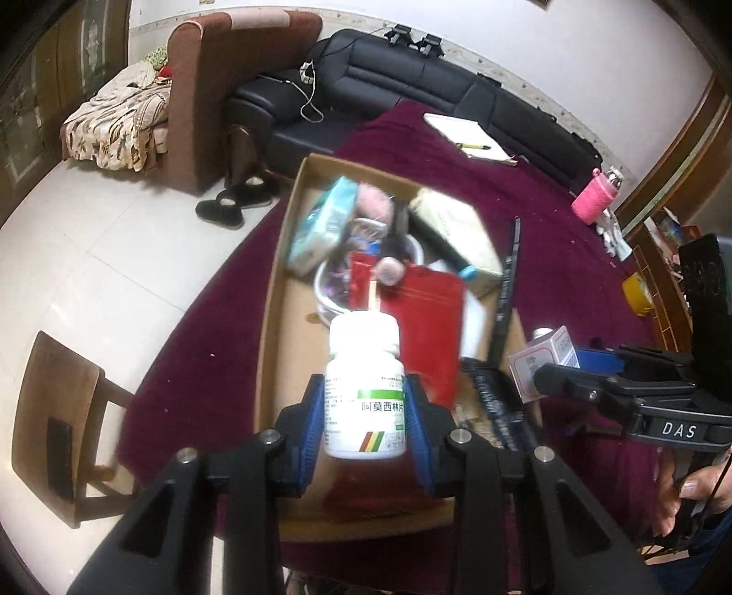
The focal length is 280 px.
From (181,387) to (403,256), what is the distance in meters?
0.172

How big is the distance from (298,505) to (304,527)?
24 millimetres

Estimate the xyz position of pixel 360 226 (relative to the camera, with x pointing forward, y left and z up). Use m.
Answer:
(0.227, 0.004, 0.068)

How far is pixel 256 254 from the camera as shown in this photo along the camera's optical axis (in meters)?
0.228

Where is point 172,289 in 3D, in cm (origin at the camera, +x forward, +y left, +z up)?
(93.8, 77.4, 7.6)

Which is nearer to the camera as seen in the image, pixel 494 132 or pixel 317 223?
pixel 317 223

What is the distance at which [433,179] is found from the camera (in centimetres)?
38.3

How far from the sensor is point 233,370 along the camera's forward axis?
17.5 centimetres

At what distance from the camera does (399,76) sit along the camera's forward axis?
1.073 m

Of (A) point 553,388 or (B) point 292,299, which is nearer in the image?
(A) point 553,388

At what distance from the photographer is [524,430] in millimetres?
163

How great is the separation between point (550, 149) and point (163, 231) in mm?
2079

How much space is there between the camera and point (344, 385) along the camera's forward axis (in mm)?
101

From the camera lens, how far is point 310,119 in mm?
1077

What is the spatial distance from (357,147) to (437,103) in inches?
47.33

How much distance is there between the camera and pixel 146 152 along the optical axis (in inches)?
35.48

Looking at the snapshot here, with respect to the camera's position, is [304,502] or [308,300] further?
[308,300]

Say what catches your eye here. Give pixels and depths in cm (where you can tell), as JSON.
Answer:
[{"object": "red pouch", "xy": [430, 330], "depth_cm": 16.3}, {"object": "white pill bottle", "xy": [365, 394], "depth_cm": 9.8}, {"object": "cardboard box", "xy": [275, 321]}]
